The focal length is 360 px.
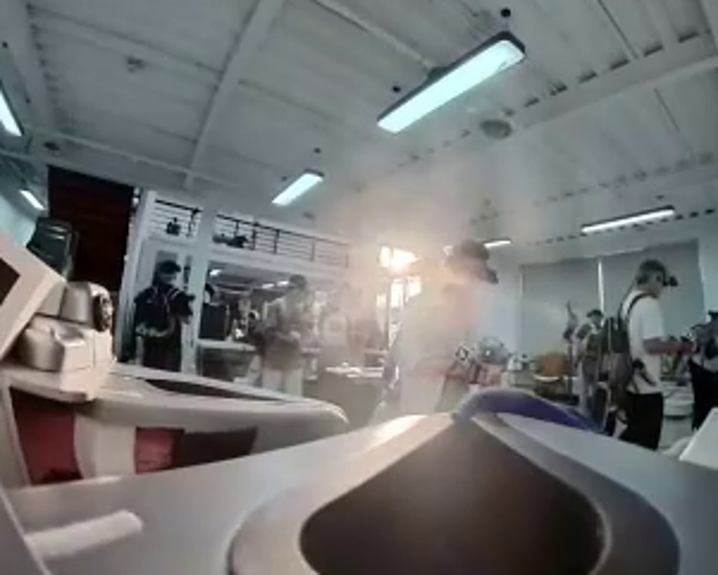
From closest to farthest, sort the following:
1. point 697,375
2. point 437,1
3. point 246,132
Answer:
point 437,1 < point 697,375 < point 246,132

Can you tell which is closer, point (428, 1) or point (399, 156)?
point (428, 1)

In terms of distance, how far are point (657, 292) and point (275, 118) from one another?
11.167ft

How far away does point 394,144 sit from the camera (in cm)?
325.0

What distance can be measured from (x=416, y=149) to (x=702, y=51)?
2.539 m

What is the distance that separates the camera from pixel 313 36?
204.7 centimetres

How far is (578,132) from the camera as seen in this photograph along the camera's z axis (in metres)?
2.471

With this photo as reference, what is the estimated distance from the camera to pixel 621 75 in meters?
1.678

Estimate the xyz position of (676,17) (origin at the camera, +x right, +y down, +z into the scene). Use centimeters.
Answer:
(171.2, -154.3, 115.8)

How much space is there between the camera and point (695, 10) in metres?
1.057

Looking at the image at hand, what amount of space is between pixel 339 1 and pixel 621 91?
1.884 m

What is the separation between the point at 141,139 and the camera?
12.179 ft

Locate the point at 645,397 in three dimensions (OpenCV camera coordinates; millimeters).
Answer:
(1794, 796, 1835)

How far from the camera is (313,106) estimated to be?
2.831 m

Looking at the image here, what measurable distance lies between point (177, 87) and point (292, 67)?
112.2 cm

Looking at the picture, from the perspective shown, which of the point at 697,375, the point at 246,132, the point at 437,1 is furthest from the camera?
the point at 246,132

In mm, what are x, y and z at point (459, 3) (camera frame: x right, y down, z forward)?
(469, -1581, 1585)

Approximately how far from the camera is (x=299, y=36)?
206.7cm

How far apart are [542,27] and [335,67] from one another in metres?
1.445

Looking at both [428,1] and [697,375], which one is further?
[697,375]

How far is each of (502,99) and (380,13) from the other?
1148 millimetres

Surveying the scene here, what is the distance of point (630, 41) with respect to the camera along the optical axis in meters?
1.453

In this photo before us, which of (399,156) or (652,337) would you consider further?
(399,156)
